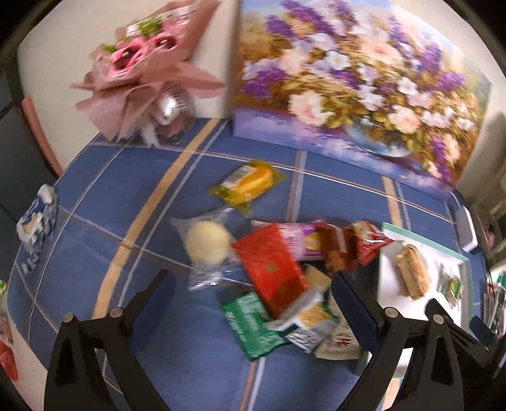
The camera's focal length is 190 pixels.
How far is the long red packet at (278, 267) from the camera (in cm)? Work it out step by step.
Actual size ≈ 5.3 cm
Edges: (252, 281), (294, 259)
Size in pixels = √((294 - 252)² + (281 - 259)²) = 47 px
Distance = focal length · actual size / size in pixels = 190 · 5.3 / 47 = 21.4 cm
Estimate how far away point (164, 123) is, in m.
0.288
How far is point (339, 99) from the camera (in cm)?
29.1
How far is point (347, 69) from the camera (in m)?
0.244
